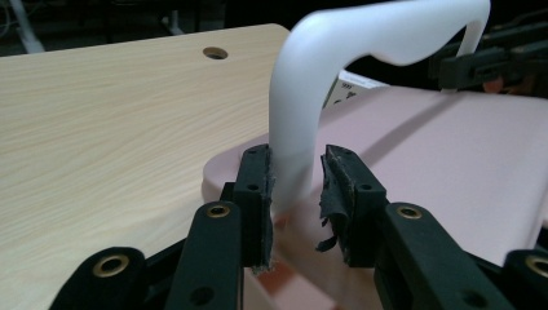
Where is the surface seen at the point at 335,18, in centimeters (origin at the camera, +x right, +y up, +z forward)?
(1.7, 3.8, 7.8)

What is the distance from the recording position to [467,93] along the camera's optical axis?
0.698 feet

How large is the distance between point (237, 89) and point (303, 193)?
41.7cm

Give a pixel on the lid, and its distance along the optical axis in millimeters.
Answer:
[453,162], 144 millimeters

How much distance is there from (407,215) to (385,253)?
0.036ft

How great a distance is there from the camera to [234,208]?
0.070 meters

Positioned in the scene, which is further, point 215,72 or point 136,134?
point 215,72

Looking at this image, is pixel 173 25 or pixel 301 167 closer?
pixel 301 167

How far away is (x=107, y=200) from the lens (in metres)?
0.299

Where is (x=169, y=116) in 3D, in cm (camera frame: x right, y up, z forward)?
(-15.1, 5.5, 40.6)

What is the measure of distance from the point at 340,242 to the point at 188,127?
0.355 m

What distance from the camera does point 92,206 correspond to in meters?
0.291

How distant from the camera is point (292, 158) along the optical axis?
3.64 inches

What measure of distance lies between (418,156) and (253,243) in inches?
4.53

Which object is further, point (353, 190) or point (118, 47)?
point (118, 47)

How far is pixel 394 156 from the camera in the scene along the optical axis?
15.4 cm

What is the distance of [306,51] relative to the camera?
7.6 cm

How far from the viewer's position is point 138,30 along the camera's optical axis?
172.8 cm
